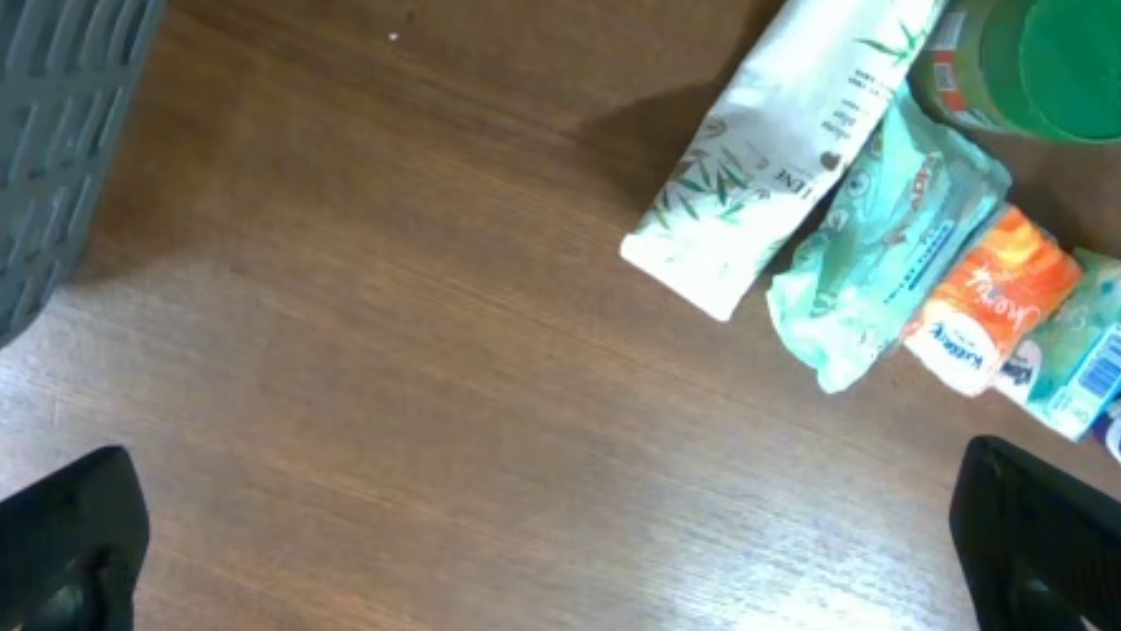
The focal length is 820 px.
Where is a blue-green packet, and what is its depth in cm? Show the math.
Location: (925, 185)
Opposite edges: (796, 353), (959, 134)
Apparent size = sqrt((959 - 796)^2 + (353 - 134)^2) = 273 px
True size ≈ 11.8 cm
Depth = focal length * true size / apparent size = 820 * 11.8 / 273 = 35.4 cm
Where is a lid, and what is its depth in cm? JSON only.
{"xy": [1112, 49], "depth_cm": 28.0}
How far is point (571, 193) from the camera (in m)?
0.367
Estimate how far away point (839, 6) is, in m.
0.325
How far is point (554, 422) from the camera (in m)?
0.383
